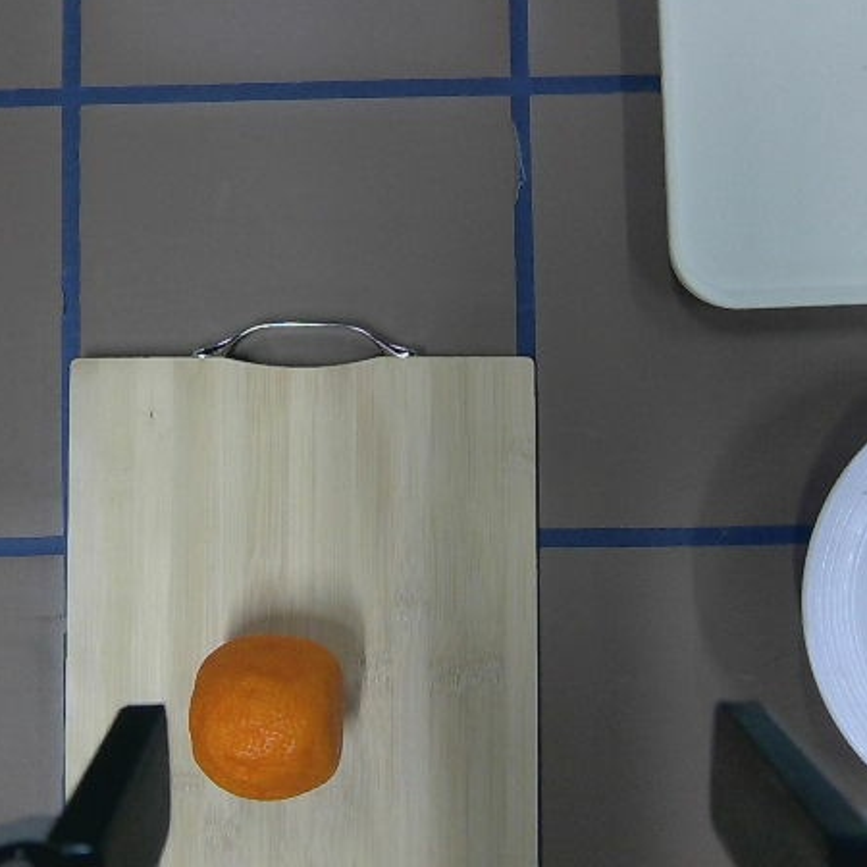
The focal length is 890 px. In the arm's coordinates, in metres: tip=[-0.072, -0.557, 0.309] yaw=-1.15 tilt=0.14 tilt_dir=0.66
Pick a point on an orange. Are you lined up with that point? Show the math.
Orange: at (266, 713)
Where the gripper would land: (408, 538)
Offset right in the picture ≈ -0.064 m
Offset up in the picture ≈ -0.069 m
Picture right, in the arm's axes = (cos(yaw), sin(yaw)) = (cos(-1.15), sin(-1.15)) = (0.408, -0.913)
Picture up, in the arm's axes = (-sin(yaw), cos(yaw)) = (0.913, 0.408)
Move = offset right · picture right + offset up · picture up = -0.064 · (0.408, -0.913) + (-0.069) · (0.913, 0.408) = (-0.089, 0.030) m
Target = tip + move = (-0.072, -0.557) + (-0.089, 0.030) = (-0.161, -0.527) m
Length of the move = √((-0.089)² + 0.030²) = 0.094 m
Lined up (within 0.02 m)? 0.094 ≥ 0.02, so no
